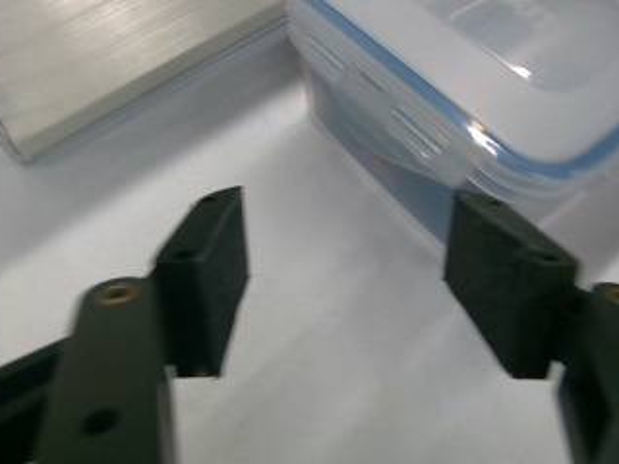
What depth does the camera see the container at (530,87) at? 11.4 centimetres
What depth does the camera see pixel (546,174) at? 10.2 centimetres
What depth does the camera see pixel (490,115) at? 11.1 centimetres
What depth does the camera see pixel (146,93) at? 20.9 centimetres
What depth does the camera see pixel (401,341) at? 15.0 centimetres
